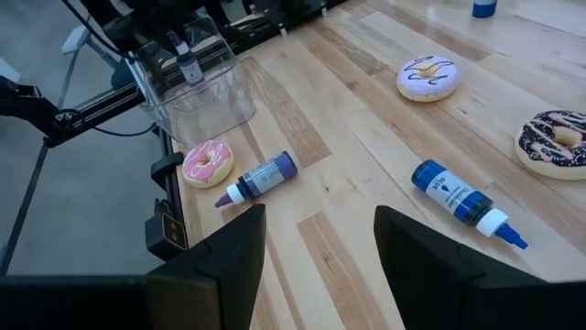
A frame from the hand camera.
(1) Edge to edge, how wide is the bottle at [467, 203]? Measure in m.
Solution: Around 0.033 m, I'd say.
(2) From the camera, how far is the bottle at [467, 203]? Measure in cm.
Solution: Approximately 29.0 cm.
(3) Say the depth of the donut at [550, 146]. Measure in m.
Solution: Roughly 0.304 m from the viewpoint.
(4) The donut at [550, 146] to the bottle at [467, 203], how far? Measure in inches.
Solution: That's roughly 4.4 in.
